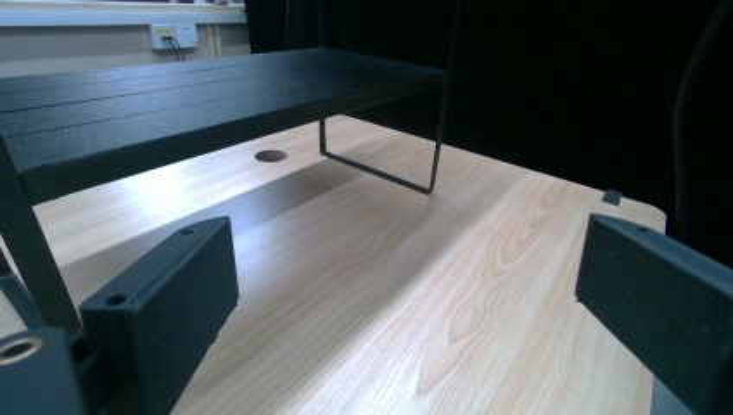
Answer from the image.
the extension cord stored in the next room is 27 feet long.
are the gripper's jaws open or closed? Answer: open
Need to know how much deeper the spot at column 377, row 166 is than the spot at column 140, row 317. No need to be exact. Answer: 25 inches.
How far is the table at column 484, row 284 away from the spot at column 182, row 249? No need to be exact. Answer: 15 inches.
Give me the depth of the table at column 484, row 284. No need to be exact. Answer: 16 inches.
Work out how far the shelf at column 199, row 94 is from the camera's viewpoint. No need to be exact. Answer: 13 inches.
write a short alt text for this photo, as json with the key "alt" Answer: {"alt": "a black slatted rack standing on a wood-grain desk, seen between two dark gripper jaws"}
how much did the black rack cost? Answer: can't tell from the photo
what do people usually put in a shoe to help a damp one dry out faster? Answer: crumpled newspaper
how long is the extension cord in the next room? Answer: 27 feet
